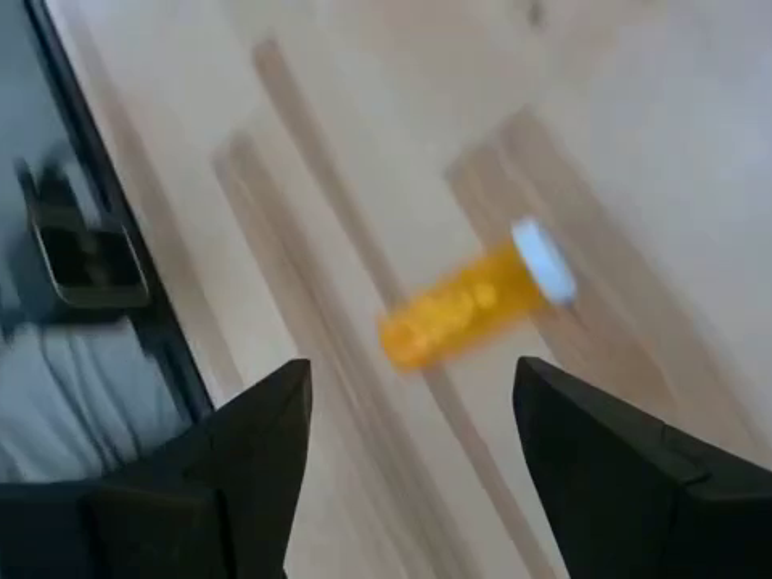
The TCP reaches the white cap at 539,251 after a tool-frame translation of 40 mm right, 14 mm up and 50 mm forward.
Lining up the fingers on the small orange medicine bottle at 517,282 means moving them 38 mm right and 0 mm up.
The axial distance from the jaws to the small orange medicine bottle at 517,282 is 60 mm.
